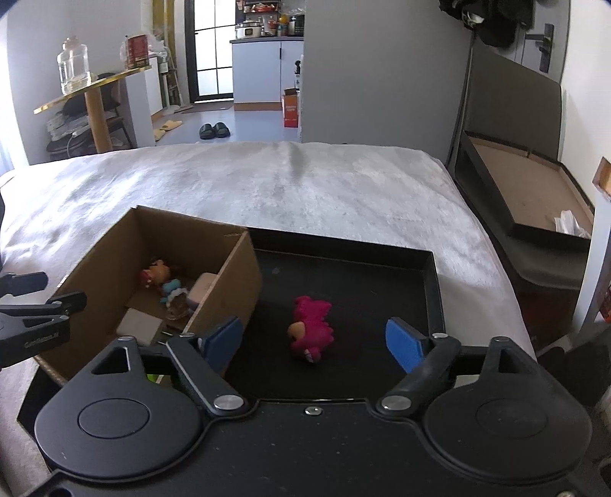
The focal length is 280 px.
What distance separates point 182,160 from point 173,134 in metres? Use a full sentence.
The straight-line distance between point 182,160 and point 173,134 is 1.85m.
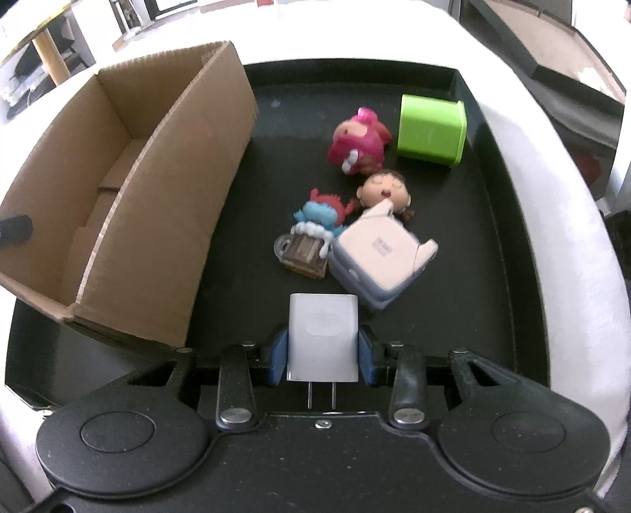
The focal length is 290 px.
What distance separates point 105,201 from point 390,494 in metres? Use a full sentence.
The straight-line distance between point 105,201 and point 390,494 is 0.29m.
